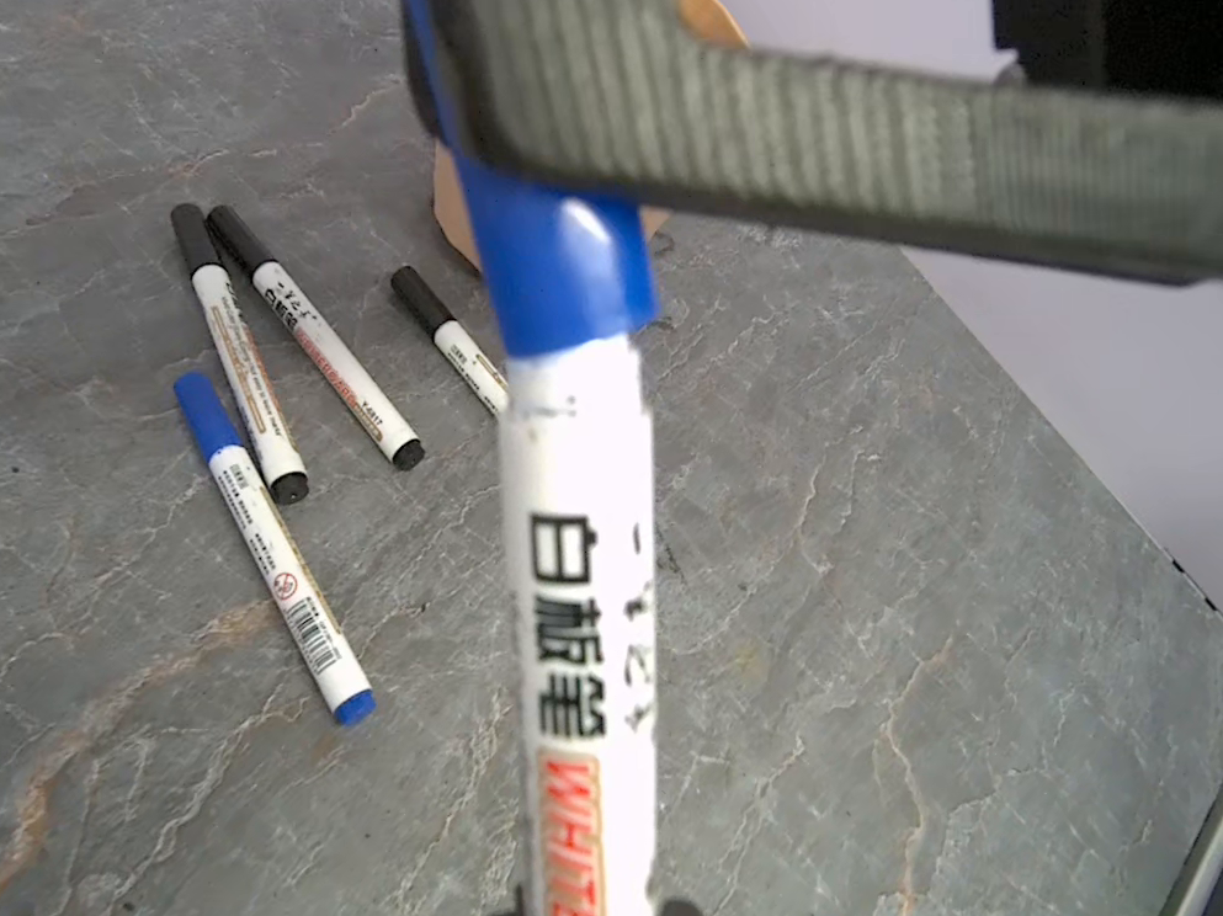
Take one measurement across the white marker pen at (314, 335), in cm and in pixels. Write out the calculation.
Real size ~ 13.8 cm
Opposite edges: (213, 208), (417, 464)
Apparent size = sqrt((417 - 213)**2 + (464 - 208)**2) = 327 px
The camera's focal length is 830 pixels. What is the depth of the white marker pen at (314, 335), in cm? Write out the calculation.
Distance = focal length * real size / apparent size = 830 * 13.8 / 327 = 35.0 cm
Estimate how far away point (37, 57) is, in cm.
37.5
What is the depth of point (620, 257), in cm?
6.3
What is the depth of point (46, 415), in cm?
29.1
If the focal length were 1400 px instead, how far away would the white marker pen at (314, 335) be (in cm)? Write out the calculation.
Distance = focal length * real size / apparent size = 1400 * 13.8 / 327 = 59.1 cm
